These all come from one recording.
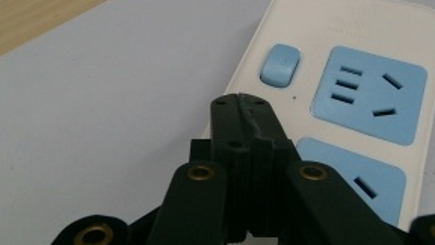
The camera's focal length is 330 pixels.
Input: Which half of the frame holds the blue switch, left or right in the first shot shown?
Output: Right
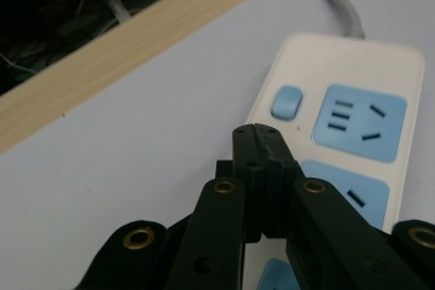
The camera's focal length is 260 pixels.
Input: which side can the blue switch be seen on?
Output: Right
